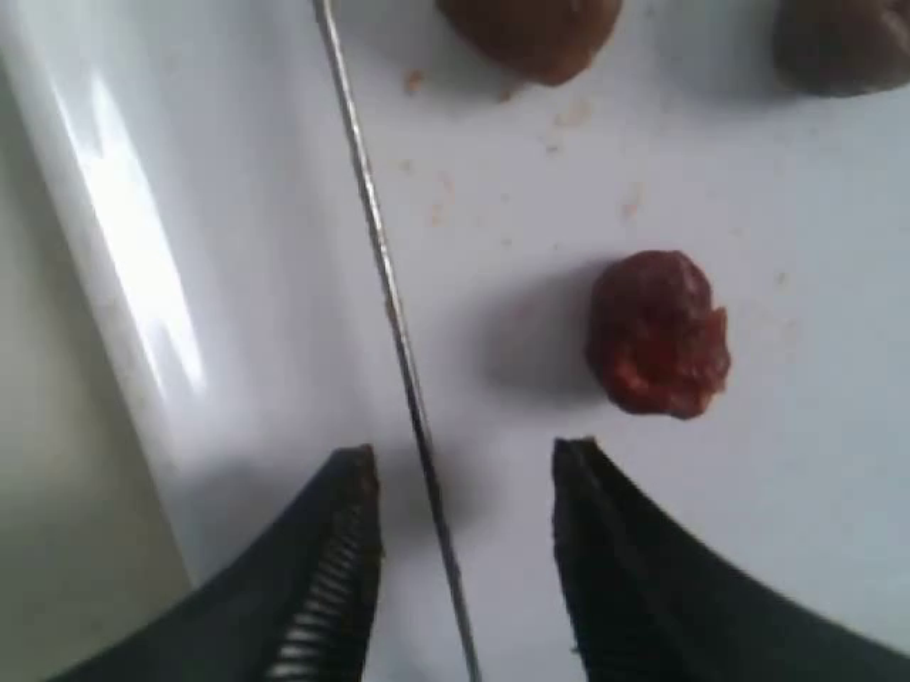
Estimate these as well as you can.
Input: What movement along the gripper's own three axes takes its tips to the skewer at (390, 306)? Answer in cm.
Output: left by 1.3, then up by 2.7, then forward by 2.1
